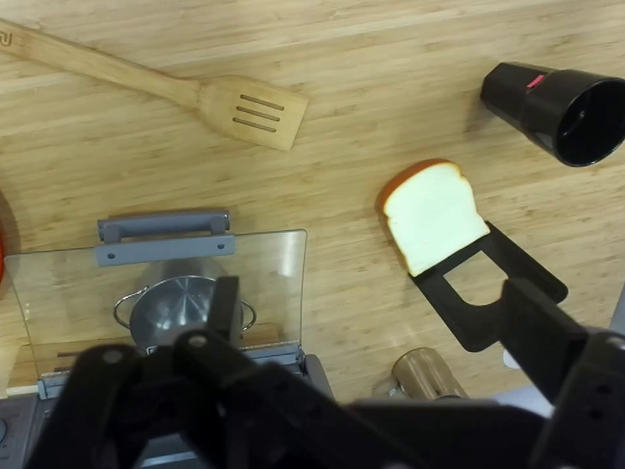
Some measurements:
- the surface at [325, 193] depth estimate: 541 millimeters
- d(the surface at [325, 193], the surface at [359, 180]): 41 millimeters
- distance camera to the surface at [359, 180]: 543 millimeters
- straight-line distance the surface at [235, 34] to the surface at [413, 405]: 408 millimeters
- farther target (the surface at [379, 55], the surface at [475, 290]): the surface at [475, 290]
